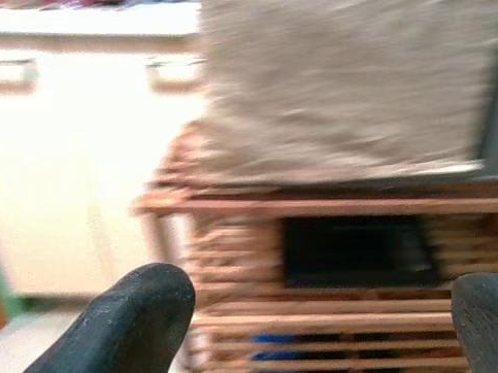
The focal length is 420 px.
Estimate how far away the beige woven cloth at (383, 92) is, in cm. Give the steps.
Real span ≈ 29.4 cm
Opposite edges: (208, 92), (491, 92)
Apparent span = 491 − 208 = 283 px
Depth = focal length × real span / apparent span = 420 × 29.4 / 283 = 43.6 cm
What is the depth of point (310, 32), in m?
0.40
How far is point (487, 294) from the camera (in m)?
0.09
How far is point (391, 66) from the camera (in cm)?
41.6
